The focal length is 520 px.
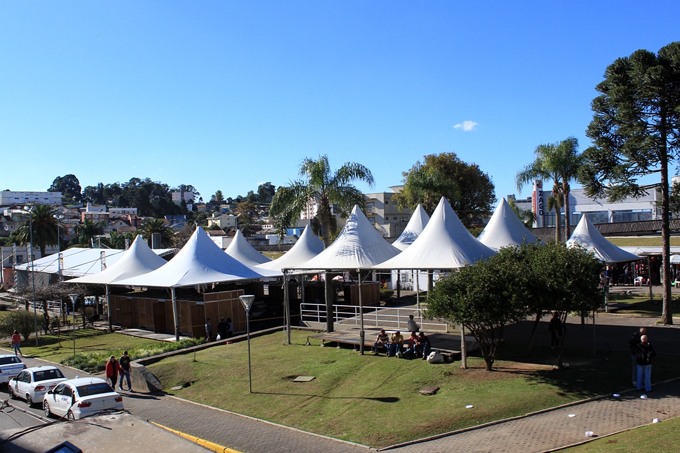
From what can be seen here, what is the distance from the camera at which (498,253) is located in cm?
1759

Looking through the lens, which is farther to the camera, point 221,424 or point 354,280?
point 354,280

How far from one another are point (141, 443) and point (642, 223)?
48.7 m

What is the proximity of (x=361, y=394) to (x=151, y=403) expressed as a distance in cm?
697

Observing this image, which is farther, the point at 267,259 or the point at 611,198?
the point at 267,259

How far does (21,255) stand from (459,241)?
5769 cm

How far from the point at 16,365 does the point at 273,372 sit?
1103 centimetres

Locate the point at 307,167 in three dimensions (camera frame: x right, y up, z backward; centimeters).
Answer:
(-187, 340, -3037)

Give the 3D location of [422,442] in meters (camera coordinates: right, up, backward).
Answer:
(1.86, -4.87, -11.63)

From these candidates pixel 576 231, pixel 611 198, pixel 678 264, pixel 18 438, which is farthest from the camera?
pixel 678 264

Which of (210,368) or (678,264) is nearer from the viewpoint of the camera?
(210,368)

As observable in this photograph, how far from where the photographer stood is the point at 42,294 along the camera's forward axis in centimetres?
3528

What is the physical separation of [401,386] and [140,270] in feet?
81.7

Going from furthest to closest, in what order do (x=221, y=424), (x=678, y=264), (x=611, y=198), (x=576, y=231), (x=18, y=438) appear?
(x=678, y=264)
(x=576, y=231)
(x=611, y=198)
(x=221, y=424)
(x=18, y=438)

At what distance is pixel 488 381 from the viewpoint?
15260 millimetres

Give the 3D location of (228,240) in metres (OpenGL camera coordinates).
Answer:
(-14.29, -1.82, -67.44)

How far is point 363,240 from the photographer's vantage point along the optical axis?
24344mm

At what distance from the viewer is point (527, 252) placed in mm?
16509

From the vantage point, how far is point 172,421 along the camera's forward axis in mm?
14671

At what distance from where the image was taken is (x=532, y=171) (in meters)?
37.9

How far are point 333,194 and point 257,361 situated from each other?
1254cm

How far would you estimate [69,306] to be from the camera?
42.2m

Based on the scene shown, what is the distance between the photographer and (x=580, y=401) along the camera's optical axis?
515 inches
